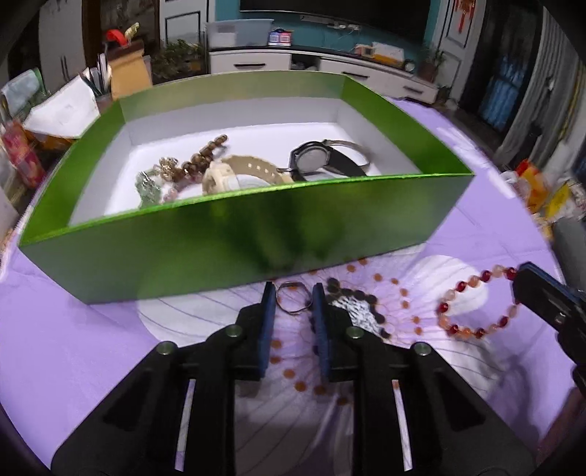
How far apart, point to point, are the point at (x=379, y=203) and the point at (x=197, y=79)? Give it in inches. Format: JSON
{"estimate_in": 9}
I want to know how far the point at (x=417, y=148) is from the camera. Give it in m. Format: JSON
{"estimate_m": 0.15}
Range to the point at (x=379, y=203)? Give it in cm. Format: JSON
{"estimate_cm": 10}
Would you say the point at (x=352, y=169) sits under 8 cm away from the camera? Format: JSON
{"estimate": false}
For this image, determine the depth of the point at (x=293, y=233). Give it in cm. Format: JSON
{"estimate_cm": 10}
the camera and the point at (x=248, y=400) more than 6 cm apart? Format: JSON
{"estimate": true}
